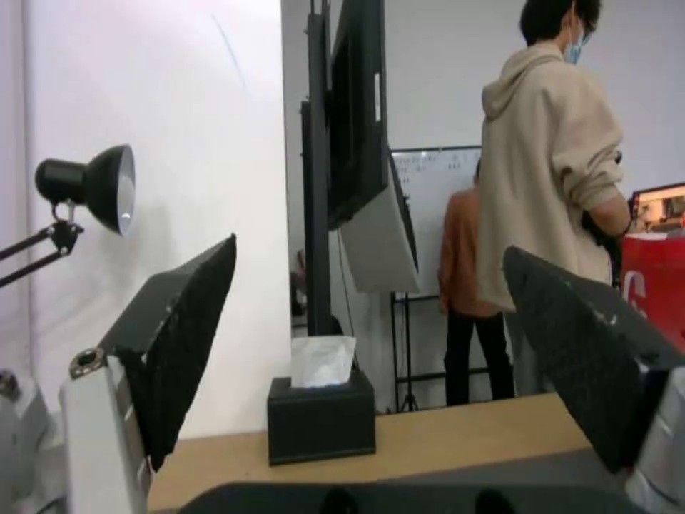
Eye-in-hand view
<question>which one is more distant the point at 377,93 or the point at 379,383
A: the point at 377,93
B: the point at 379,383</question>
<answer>B</answer>
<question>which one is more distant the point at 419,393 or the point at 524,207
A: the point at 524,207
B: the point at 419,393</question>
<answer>B</answer>
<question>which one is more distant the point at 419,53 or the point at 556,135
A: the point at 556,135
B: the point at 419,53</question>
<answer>B</answer>
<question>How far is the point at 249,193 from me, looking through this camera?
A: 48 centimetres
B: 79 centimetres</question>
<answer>B</answer>
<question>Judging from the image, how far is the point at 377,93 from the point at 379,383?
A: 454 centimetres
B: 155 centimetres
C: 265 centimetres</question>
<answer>C</answer>
